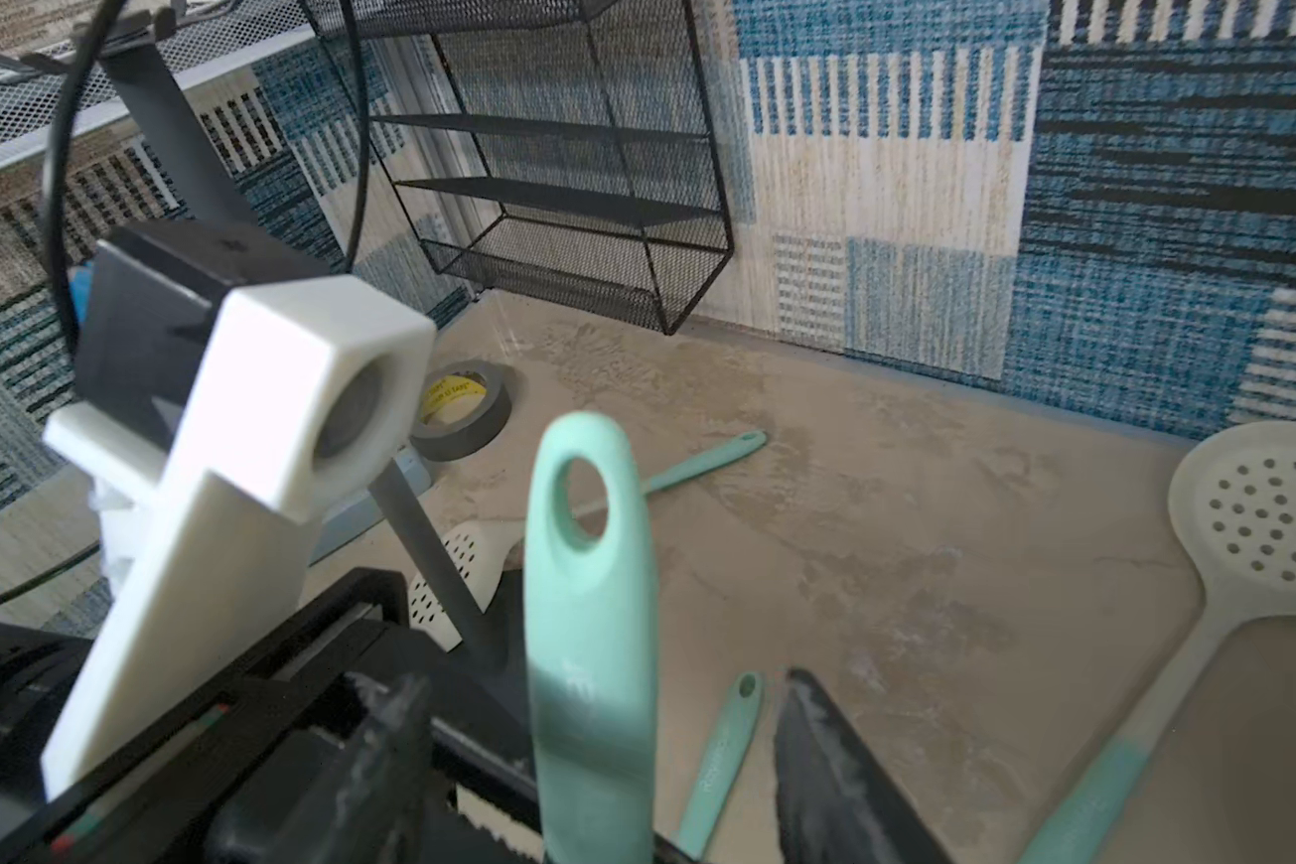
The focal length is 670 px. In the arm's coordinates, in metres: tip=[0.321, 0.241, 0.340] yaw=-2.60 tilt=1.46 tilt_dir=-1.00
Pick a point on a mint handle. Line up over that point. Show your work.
Mint handle: pixel (587, 574)
Spot straight below the gripper: (648, 814)
Error right in the image ≈ -0.001 m
Error up in the image ≈ 0.017 m
Image right, in the arm's axes = (cos(yaw), sin(yaw)) = (cos(-2.60), sin(-2.60)) = (-0.857, -0.516)
Image up, in the arm's axes = (-sin(yaw), cos(yaw)) = (0.516, -0.857)
Move = error right × image right + error up × image up = -0.001 × (-0.857, -0.516) + 0.017 × (0.516, -0.857) = (0.010, -0.014) m
Goal = tip + move = (0.321, 0.241) + (0.010, -0.014) = (0.331, 0.227) m
Length of the move = √(0.010² + (-0.014)²) = 0.017 m
Already lined up (within 0.02 m)? 0.017 < 0.02, so yes
